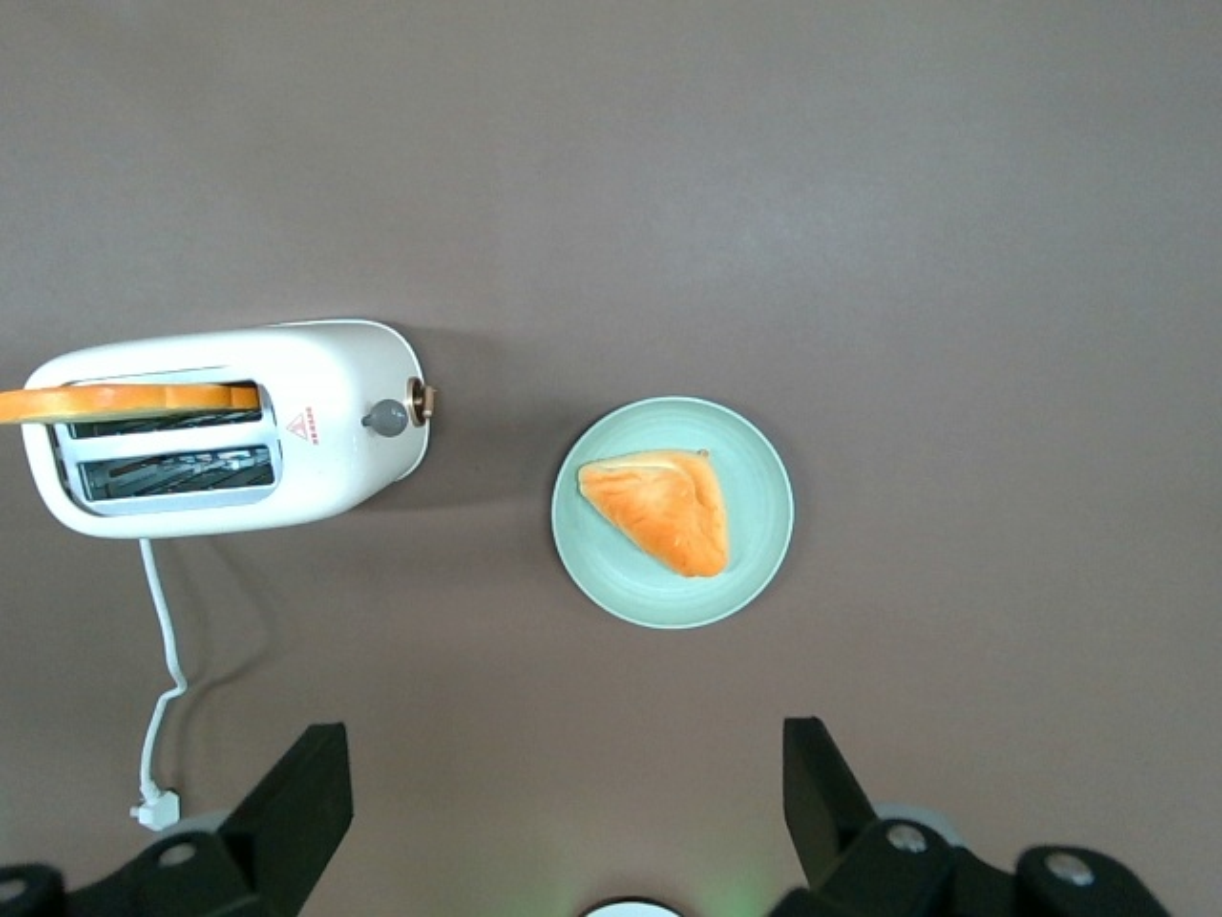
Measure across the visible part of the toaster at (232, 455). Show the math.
Physical size: about 12.8 cm
Endpoints: (219, 332), (241, 530)
Size in pixels = sqrt((241 - 219)^2 + (530 - 332)^2) = 199 px
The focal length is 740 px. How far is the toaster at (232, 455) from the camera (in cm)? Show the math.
Depth = focal length * physical size / size in pixels = 740 * 12.8 / 199 = 47.6 cm
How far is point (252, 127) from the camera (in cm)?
58.3
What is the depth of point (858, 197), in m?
0.583
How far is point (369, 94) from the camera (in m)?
0.576
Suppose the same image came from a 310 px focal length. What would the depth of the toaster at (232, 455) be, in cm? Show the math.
Depth = focal length * physical size / size in pixels = 310 * 12.8 / 199 = 19.9 cm
